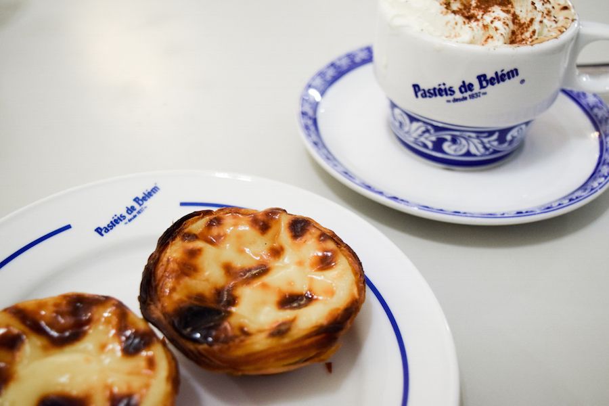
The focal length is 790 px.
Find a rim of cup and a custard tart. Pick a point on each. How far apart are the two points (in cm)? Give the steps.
Rim of cup: pixel (498, 48), depth ≈ 32.4 cm
Custard tart: pixel (251, 289), depth ≈ 27.8 cm
Gap across the image ≈ 13.6 cm
Depth gap = 32.4 - 27.8 = 4.6 cm
Straight-line distance = √(gap across the image² + depth gap²) = √(13.6² + 4.6²) = 14.4 cm
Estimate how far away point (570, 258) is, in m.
0.33
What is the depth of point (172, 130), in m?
0.41
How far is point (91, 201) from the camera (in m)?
0.32
